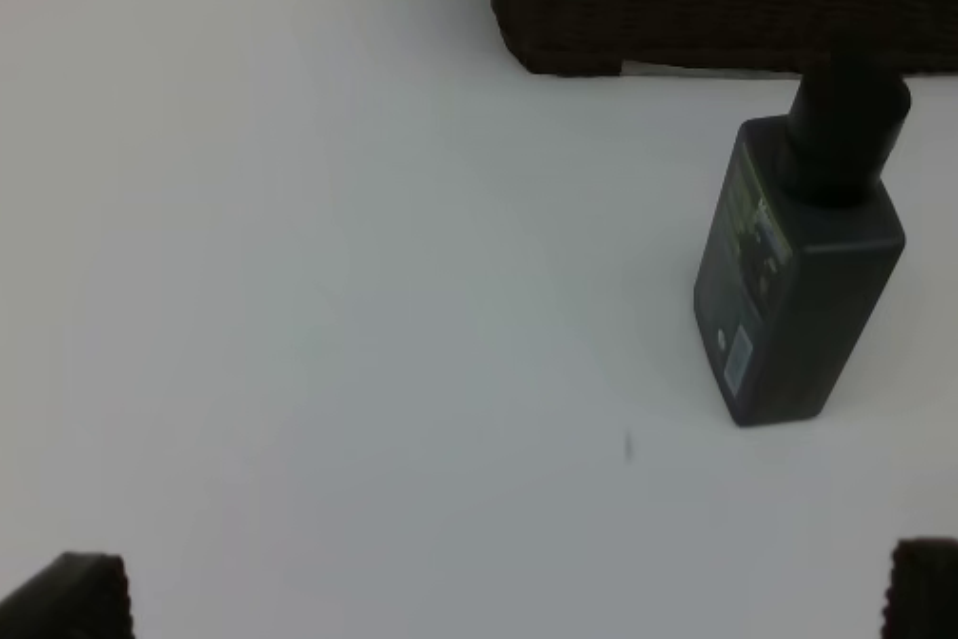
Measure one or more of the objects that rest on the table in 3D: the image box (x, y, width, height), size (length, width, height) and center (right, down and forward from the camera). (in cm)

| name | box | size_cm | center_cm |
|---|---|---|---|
| black bottle | [694, 51, 216, 375] | [5.8, 3.5, 14.3] | [10.7, -2.2, 39.6] |

